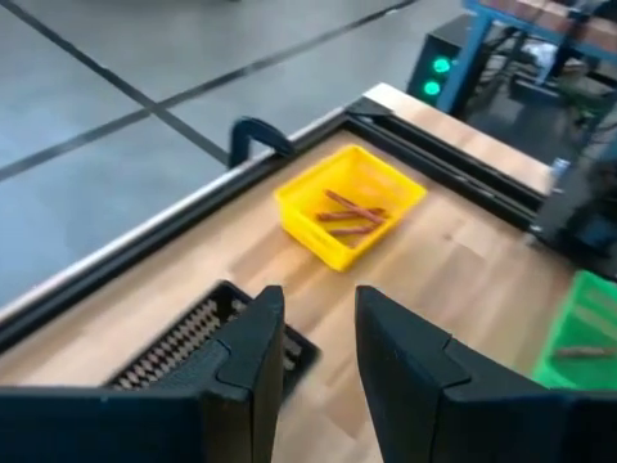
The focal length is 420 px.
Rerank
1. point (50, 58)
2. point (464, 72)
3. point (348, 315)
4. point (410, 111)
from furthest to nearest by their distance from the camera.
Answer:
1. point (50, 58)
2. point (464, 72)
3. point (410, 111)
4. point (348, 315)

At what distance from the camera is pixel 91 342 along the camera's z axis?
369 millimetres

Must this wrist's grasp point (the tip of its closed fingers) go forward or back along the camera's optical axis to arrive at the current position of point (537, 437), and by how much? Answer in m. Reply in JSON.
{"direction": "back", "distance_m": 0.068}

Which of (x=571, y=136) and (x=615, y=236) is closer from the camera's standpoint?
(x=615, y=236)

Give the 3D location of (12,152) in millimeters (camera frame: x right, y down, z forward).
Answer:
(-1269, -339, 1703)

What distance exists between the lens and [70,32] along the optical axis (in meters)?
2.48

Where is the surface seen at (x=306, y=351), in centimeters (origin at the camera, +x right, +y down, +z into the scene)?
(-0.2, 10.1, 34.8)

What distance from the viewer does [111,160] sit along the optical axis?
1.77m

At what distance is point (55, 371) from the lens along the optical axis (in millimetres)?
347

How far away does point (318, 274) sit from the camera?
467 millimetres

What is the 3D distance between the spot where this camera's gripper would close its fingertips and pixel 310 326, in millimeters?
322

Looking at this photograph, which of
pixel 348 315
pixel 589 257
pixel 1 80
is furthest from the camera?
pixel 1 80

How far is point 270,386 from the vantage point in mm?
76

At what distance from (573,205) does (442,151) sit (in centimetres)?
18.8

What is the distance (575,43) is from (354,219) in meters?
1.18

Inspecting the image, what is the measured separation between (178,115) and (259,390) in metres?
2.20

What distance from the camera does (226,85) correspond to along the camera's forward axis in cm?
232.8

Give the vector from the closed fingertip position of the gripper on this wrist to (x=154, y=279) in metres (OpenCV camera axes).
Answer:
(-0.165, 0.030, 0.316)

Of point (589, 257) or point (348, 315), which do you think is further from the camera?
point (589, 257)

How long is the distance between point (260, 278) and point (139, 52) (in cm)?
248.8

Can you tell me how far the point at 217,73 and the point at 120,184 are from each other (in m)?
1.06

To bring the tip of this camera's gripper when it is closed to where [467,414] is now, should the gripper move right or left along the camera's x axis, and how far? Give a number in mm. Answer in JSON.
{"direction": "right", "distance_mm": 16}

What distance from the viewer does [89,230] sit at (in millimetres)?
1492

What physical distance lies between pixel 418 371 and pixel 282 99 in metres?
2.37

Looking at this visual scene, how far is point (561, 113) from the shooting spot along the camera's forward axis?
2259 millimetres

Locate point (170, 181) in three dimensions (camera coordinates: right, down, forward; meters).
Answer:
(-0.586, -0.210, 1.733)

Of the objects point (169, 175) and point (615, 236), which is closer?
point (615, 236)
